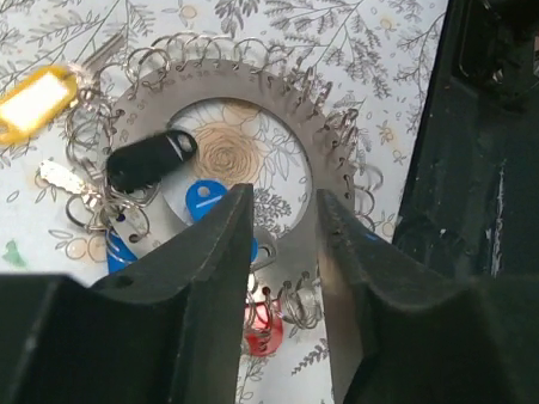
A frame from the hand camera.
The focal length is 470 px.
[request] How far is the yellow tag from where the fingertips are?
[reply] 0.151 meters
